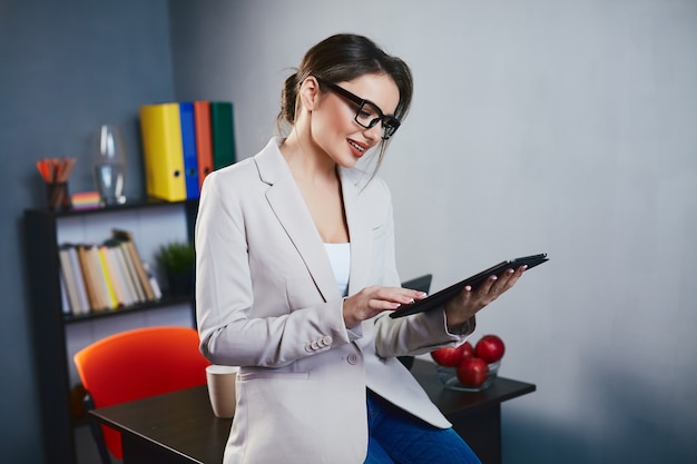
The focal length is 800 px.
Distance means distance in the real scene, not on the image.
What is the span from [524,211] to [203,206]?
110 centimetres

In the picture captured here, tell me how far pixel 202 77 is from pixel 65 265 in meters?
1.07

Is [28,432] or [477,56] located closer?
[477,56]

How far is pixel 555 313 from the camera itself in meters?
2.35

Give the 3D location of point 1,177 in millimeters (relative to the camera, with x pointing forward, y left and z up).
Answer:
(3480, 1502, 236)

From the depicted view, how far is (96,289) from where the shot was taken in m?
3.45

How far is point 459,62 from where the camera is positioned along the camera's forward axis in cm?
255

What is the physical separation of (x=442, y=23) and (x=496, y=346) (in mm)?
1076

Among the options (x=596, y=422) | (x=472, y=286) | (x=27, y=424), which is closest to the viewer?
(x=472, y=286)

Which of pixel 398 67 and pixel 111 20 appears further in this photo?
pixel 111 20

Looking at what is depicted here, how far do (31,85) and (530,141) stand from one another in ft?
7.51

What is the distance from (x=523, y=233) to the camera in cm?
241

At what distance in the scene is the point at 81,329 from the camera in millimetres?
3607

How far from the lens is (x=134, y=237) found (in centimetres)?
377

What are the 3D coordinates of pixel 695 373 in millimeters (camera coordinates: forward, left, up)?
(2033, -877, -358)

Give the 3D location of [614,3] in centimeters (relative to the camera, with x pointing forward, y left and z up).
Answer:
(212, -70, 60)

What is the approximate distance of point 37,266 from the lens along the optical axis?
3465mm

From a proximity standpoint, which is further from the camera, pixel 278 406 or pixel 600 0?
pixel 600 0

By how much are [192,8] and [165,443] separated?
247cm

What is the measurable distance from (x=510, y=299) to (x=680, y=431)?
0.62 metres

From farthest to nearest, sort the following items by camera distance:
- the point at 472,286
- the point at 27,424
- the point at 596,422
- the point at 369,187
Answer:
the point at 27,424, the point at 596,422, the point at 369,187, the point at 472,286

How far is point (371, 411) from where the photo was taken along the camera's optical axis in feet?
5.71

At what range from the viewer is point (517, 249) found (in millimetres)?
2436
